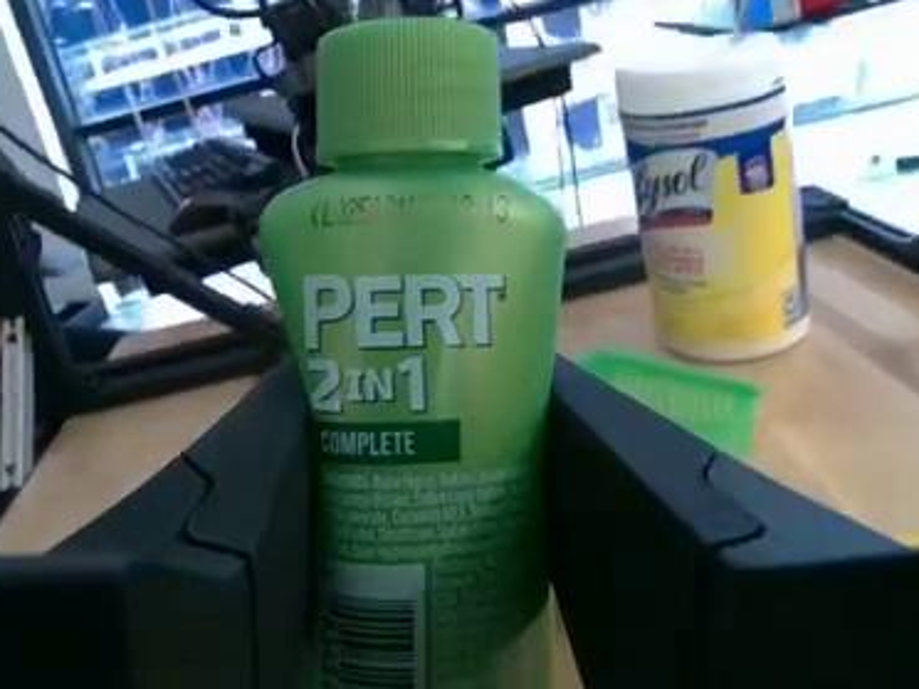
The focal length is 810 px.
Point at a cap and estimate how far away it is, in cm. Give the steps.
Location: (406, 70)
Edge pixels: (318, 91), (500, 85)
Apparent size = √((500 − 318)² + (91 − 85)²) = 182 px
Real size ≈ 2.2 cm
Distance from the camera = focal length × real size / apparent size = 810 × 2.2 / 182 = 9.8 cm
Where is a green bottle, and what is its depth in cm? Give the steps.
Location: (413, 243)
Edge pixels: (295, 353), (552, 353)
Apparent size = 552 − 295 = 257 px
Real size ≈ 2.9 cm
Distance from the camera = focal length × real size / apparent size = 810 × 2.9 / 257 = 9.1 cm
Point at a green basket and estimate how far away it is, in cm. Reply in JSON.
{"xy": [702, 401], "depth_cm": 44.8}
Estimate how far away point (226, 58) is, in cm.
343.4
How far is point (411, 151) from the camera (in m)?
0.090
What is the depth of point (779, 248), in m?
0.531
